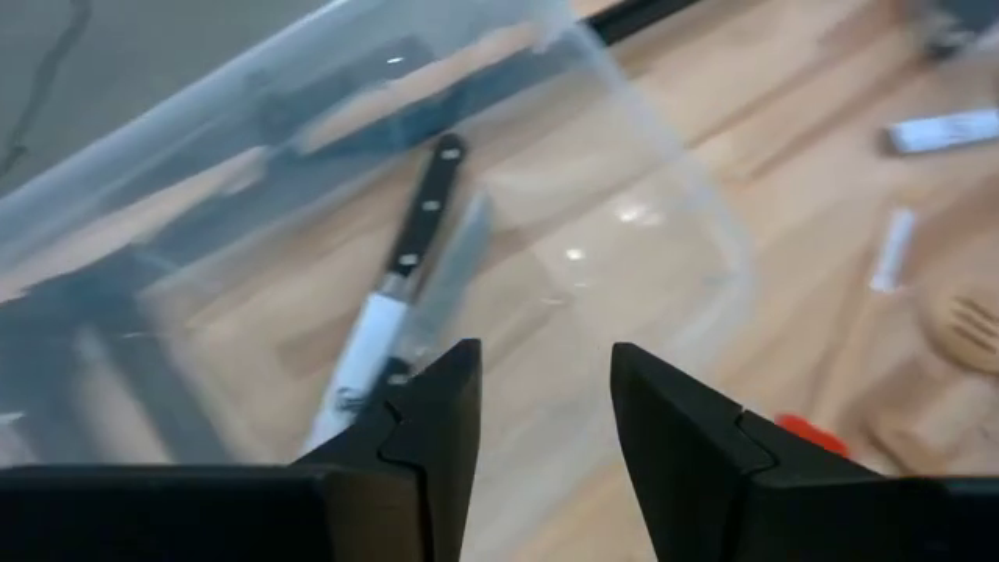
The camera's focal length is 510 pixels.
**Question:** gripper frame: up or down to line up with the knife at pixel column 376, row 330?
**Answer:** You'd move down.

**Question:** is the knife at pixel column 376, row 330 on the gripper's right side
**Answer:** no

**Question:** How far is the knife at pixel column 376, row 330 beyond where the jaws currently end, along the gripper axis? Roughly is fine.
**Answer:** Close to 0.17 m.

